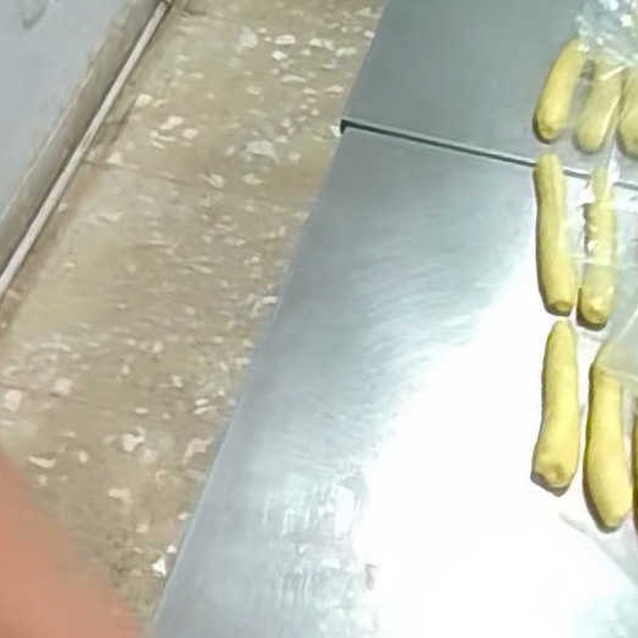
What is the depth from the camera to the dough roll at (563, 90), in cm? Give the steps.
Edges: (576, 38), (544, 141)
Actual span across the line of sight ≈ 9.3 cm
Span in the image = √((576 - 544)² + (141 - 38)²) = 108 px
Focal length ≈ 890 px
Distance = focal length · actual span / span in the image = 890 · 9.3 / 108 = 76.6 cm
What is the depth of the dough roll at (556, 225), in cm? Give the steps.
Edges: (548, 154), (560, 315)
Actual span across the line of sight ≈ 12.4 cm
Span in the image = √((560 - 548)² + (315 - 154)²) = 161 px
Distance = focal length · actual span / span in the image = 890 · 12.4 / 161 = 68.5 cm
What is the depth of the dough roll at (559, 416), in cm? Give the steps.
Edges: (569, 322), (551, 491)
Actual span across the line of sight ≈ 11.4 cm
Span in the image = √((569 - 551)² + (491 - 322)²) = 170 px
Distance = focal length · actual span / span in the image = 890 · 11.4 / 170 = 59.7 cm
